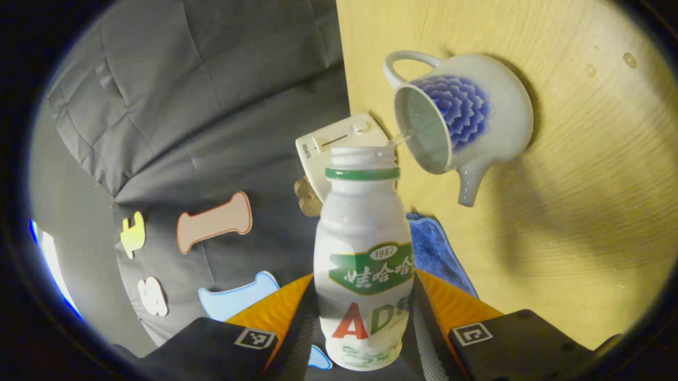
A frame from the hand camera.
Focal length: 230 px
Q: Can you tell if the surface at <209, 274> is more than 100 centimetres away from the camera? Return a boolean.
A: false
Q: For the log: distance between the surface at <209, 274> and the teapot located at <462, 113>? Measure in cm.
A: 71.9 centimetres
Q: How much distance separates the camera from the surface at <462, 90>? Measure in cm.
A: 10.9 centimetres
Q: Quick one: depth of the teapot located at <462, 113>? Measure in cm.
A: 10.9 centimetres
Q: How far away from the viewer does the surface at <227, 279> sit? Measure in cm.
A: 53.5 centimetres
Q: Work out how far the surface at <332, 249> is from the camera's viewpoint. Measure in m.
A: 0.104 metres
